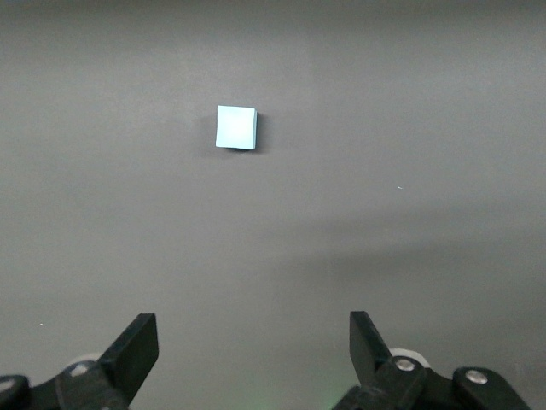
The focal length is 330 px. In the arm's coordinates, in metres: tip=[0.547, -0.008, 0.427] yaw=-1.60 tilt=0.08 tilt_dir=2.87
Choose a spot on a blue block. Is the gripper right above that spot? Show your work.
Blue block: pixel (235, 132)
Where the gripper would land: (274, 204)
Gap right in the picture ≈ -0.056 m
Gap up in the picture ≈ 0.121 m
Picture right, in the arm's axes = (cos(yaw), sin(yaw)) = (cos(-1.60), sin(-1.60)) = (-0.029, -1.000)
Picture up, in the arm's axes = (-sin(yaw), cos(yaw)) = (1.000, -0.029)
Move = gap right × picture right + gap up × picture up = -0.056 × (-0.029, -1.000) + 0.121 × (1.000, -0.029) = (0.123, 0.052) m
Target = tip + move = (0.547, -0.008) + (0.123, 0.052) = (0.670, 0.044) m
Distance to move = √(0.123² + 0.052²) = 0.134 m
Lined up (within 0.02 m)? 0.134 ≥ 0.02, so no
